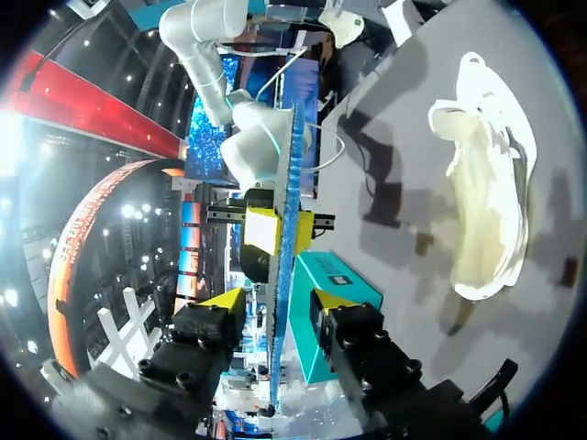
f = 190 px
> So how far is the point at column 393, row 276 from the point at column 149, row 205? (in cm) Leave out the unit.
634.1
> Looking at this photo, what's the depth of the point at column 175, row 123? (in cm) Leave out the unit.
517.9
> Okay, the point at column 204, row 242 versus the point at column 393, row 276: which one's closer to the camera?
point at column 393, row 276
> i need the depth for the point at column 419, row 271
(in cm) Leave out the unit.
28.9
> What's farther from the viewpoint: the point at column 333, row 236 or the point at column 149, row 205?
point at column 149, row 205
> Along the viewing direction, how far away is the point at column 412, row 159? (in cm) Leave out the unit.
32.3
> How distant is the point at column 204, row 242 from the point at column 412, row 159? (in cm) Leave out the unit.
677.1
